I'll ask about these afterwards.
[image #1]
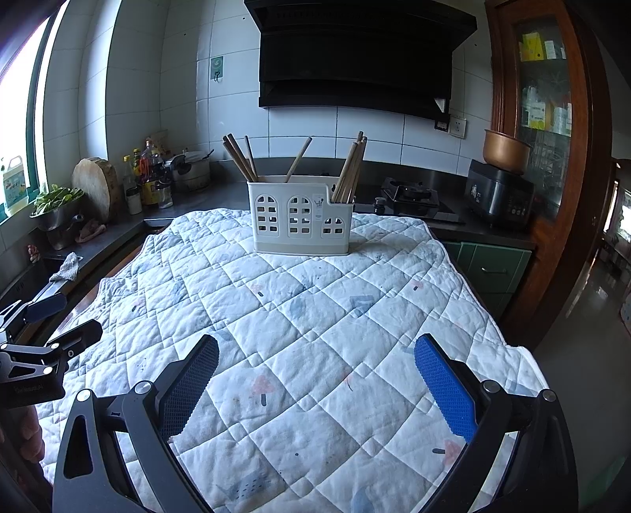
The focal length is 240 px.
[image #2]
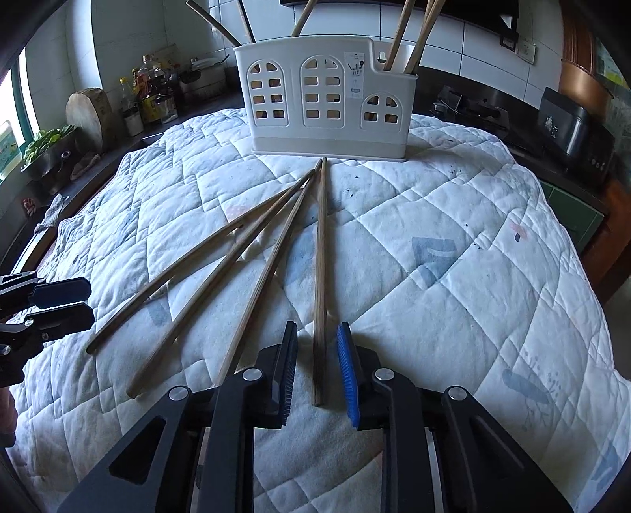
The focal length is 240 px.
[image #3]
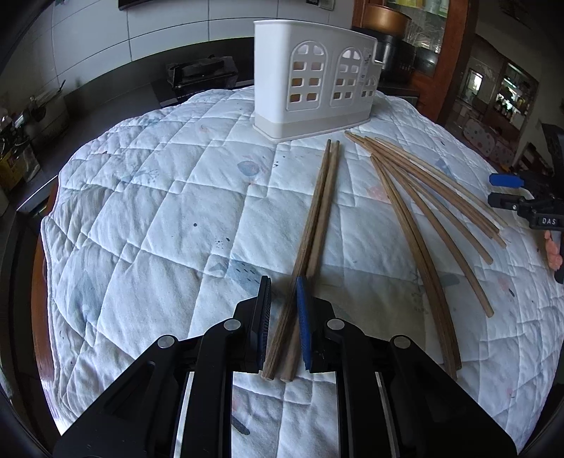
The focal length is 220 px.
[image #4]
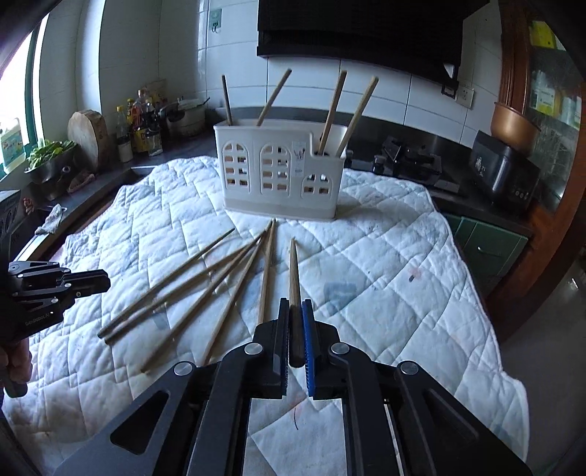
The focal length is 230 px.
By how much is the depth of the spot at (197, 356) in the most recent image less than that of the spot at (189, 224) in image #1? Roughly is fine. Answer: 0.43m
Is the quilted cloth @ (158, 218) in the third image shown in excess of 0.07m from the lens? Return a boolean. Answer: true
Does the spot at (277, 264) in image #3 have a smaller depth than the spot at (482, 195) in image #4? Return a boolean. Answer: true
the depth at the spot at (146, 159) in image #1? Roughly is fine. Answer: 0.76m
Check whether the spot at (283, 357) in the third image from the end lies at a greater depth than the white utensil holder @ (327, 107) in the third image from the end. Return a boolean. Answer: false
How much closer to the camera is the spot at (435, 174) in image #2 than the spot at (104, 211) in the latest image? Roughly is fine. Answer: 0.16m
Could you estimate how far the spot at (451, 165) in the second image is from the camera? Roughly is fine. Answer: 0.25m
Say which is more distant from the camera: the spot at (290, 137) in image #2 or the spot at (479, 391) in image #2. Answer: the spot at (290, 137) in image #2
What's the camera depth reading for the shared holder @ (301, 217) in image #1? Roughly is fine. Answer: 0.43m
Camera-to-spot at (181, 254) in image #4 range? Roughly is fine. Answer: 0.28m
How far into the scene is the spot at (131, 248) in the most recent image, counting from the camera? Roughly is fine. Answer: 0.29m
